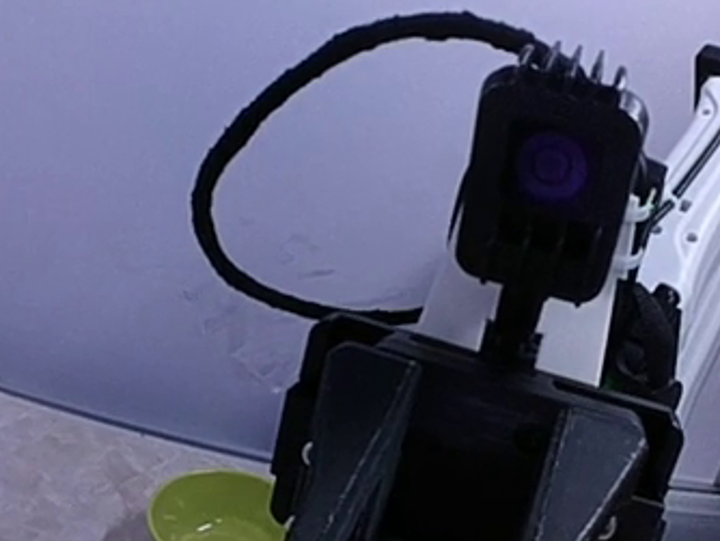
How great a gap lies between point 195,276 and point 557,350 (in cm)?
52.1

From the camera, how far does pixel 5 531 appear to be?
0.478 metres

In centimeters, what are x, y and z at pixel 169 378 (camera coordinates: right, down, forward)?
(-18.2, 10.4, 71.0)

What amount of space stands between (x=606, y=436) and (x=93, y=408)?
0.661 m

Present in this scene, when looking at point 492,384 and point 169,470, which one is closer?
point 492,384

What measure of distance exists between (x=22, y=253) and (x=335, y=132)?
0.319 meters

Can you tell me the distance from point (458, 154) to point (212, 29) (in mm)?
230

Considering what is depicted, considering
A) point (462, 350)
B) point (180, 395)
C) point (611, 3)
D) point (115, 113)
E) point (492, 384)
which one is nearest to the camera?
point (492, 384)

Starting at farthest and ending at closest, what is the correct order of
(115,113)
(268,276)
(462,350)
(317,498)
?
(268,276)
(115,113)
(462,350)
(317,498)

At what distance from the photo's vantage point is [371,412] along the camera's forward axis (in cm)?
15.9

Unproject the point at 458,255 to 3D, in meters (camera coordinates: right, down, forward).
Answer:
(0.022, -0.003, 0.168)

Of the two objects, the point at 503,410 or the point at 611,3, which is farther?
the point at 611,3

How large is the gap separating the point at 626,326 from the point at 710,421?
52.7cm

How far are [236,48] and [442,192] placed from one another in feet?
0.695

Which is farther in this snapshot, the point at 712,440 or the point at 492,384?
the point at 712,440

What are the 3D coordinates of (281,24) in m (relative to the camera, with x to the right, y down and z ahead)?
(-0.065, -0.200, 0.598)

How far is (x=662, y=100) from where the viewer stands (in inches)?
23.78

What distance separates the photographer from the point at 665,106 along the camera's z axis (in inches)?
23.84

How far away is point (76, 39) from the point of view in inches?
23.90

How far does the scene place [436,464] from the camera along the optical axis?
0.181 metres

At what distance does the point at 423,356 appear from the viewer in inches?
7.04

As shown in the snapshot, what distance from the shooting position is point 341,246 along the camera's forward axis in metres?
0.660

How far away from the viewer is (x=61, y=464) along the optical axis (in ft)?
1.854
